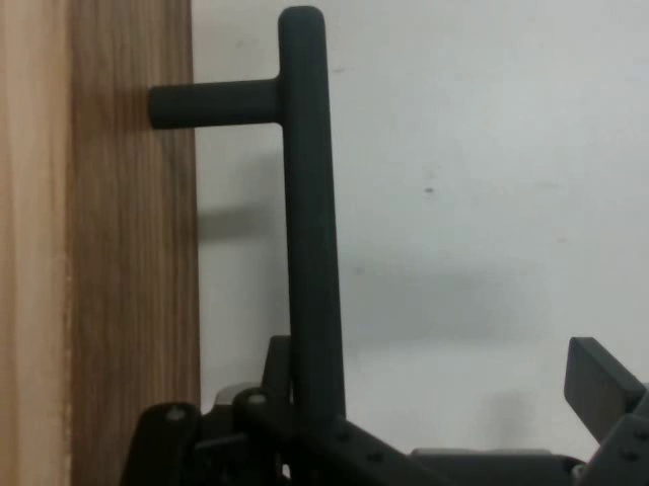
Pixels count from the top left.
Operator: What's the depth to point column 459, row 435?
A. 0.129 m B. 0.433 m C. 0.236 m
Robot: C
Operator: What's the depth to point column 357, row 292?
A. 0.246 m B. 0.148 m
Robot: A
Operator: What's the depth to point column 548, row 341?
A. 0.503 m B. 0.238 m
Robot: B
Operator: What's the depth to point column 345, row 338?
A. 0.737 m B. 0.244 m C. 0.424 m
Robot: B
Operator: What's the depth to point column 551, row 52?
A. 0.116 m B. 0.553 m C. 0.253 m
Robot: C
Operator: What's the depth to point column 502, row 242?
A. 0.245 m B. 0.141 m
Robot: A
